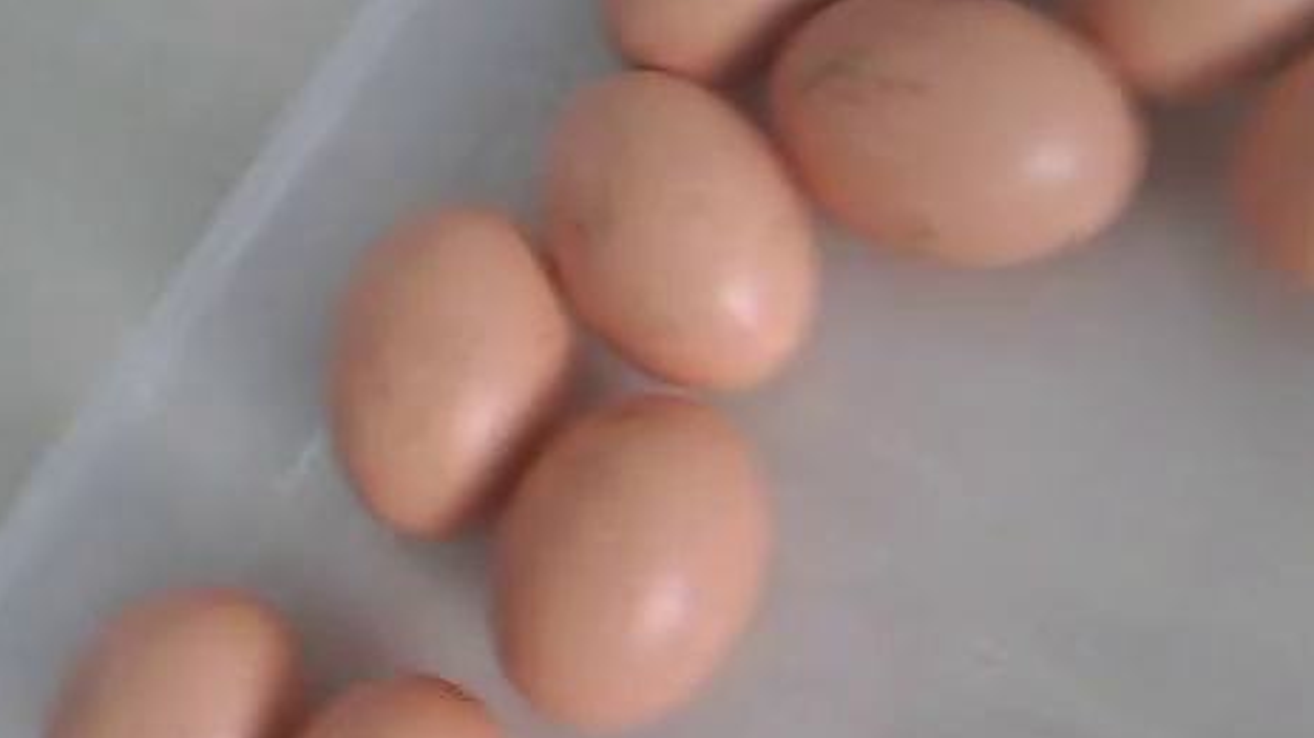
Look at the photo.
The depth of the brown eggs is 22 cm.
Measured across, one of the brown eggs comes to 5 cm.
